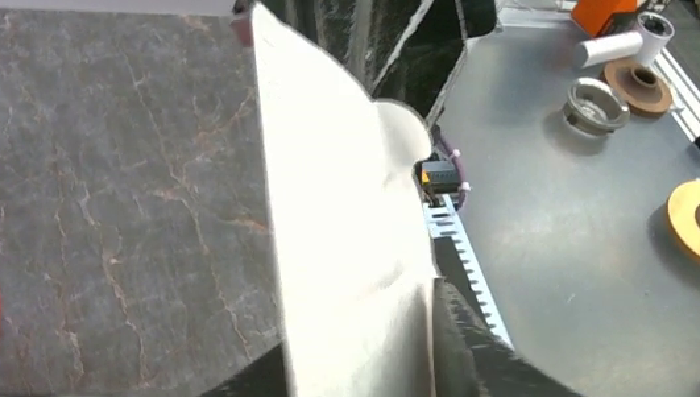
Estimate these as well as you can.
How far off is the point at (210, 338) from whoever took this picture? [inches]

approximately 16.8in

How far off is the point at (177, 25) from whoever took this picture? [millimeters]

approximately 632mm

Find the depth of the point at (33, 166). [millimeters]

approximately 489mm

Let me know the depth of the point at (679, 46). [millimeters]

approximately 2467mm

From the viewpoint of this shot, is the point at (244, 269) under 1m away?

yes

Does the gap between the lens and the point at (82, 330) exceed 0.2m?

yes

